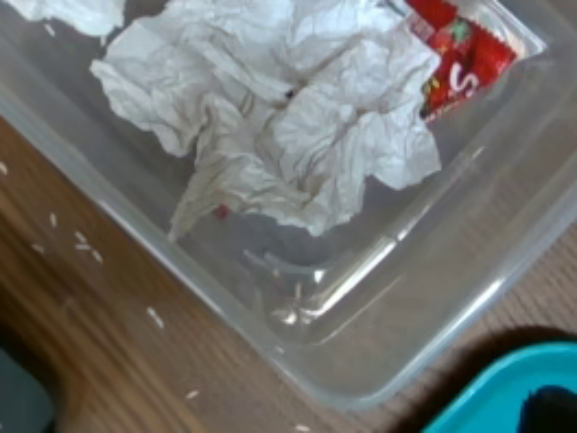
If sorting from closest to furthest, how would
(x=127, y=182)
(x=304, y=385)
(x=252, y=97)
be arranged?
(x=304, y=385) → (x=252, y=97) → (x=127, y=182)

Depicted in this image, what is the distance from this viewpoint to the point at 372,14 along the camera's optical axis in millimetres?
290

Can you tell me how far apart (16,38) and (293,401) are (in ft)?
0.679

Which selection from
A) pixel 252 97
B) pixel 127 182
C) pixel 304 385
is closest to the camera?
pixel 304 385

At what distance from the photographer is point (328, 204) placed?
255mm

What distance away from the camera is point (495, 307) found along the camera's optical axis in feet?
1.093

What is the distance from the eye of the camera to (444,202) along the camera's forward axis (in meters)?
0.328

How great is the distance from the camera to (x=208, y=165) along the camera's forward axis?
0.845ft

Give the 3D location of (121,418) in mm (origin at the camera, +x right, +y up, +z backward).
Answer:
(-76, -92, -322)

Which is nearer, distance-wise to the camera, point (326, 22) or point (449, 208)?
point (326, 22)

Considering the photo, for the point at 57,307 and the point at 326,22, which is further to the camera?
the point at 57,307

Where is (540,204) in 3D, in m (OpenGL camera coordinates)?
(0.076, 0.004, -0.232)

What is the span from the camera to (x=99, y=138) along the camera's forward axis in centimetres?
31.4

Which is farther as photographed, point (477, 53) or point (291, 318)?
point (291, 318)

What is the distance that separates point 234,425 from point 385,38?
0.591ft

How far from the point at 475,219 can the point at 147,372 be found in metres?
0.160

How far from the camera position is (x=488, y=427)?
331mm

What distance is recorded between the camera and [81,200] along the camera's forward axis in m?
0.318

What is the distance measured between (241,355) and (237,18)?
14.9 centimetres

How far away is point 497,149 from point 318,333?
0.113 metres

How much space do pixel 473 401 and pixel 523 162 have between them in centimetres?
10.6

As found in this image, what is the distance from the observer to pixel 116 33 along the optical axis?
1.010ft

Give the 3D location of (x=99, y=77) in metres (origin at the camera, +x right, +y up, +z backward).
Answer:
(-0.085, 0.062, -0.309)
